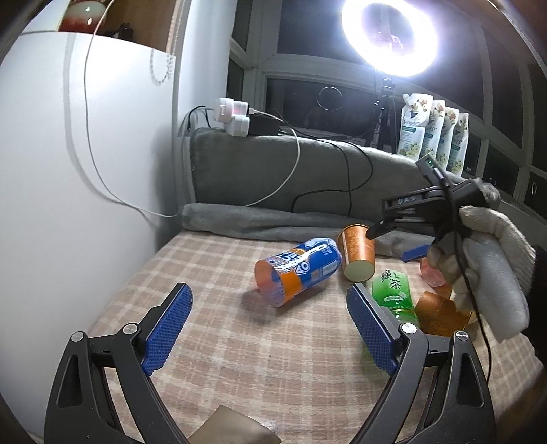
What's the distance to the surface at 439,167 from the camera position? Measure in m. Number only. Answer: 0.179
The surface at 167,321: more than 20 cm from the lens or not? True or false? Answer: false
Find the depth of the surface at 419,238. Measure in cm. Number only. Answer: 37.7
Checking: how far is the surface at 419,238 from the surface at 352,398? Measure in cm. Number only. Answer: 36.5
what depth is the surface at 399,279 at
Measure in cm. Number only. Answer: 24.6
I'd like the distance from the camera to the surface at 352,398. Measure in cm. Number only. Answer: 15.1
